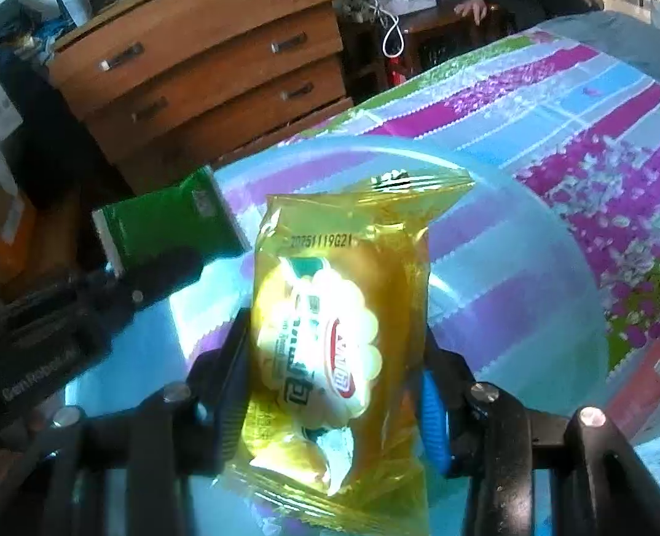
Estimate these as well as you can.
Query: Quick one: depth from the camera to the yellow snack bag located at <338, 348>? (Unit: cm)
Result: ~9.3 cm
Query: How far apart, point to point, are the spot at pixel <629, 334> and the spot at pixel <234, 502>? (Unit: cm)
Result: ~37.5 cm
